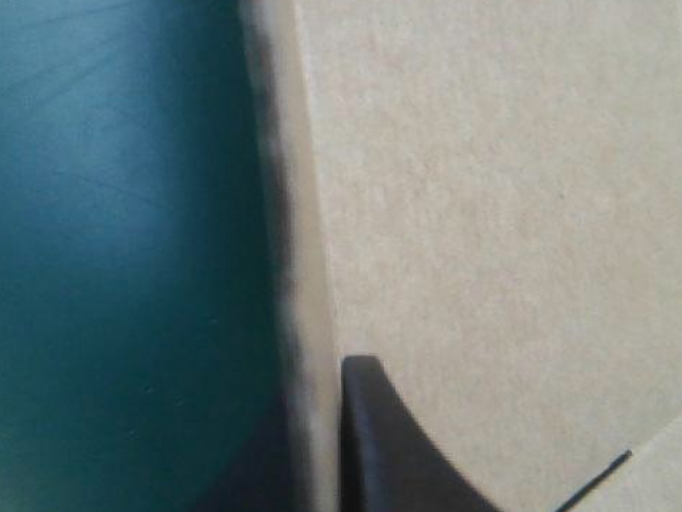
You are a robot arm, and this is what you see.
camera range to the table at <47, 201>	8.7 inches
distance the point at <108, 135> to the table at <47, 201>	1.1 inches
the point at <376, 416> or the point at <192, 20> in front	the point at <376, 416>
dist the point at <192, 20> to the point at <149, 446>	5.5 inches
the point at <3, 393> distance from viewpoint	8.5 inches
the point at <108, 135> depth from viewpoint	9.0 inches
